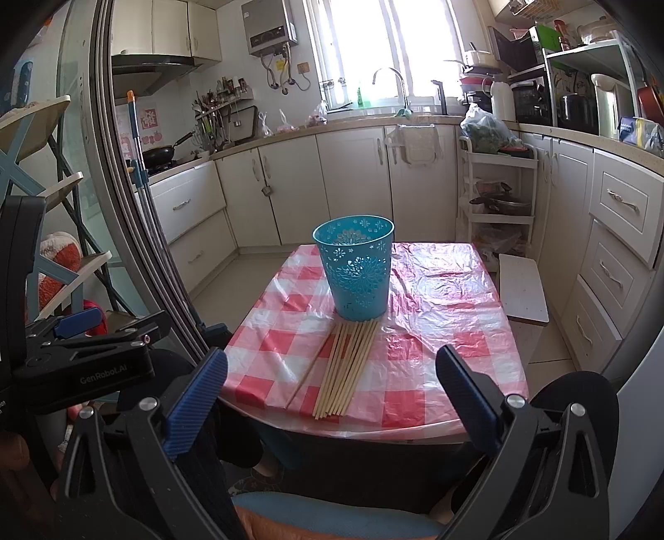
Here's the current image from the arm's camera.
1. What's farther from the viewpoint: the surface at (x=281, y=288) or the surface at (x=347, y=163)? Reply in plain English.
Given the surface at (x=281, y=288) and the surface at (x=347, y=163), the farther one from the lens is the surface at (x=347, y=163).
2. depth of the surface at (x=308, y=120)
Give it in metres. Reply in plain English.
Measured from the camera, the surface at (x=308, y=120) is 1.46m away.
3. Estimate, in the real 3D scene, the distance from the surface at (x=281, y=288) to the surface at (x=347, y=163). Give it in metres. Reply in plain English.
The actual distance between the surface at (x=281, y=288) and the surface at (x=347, y=163) is close to 0.98m.
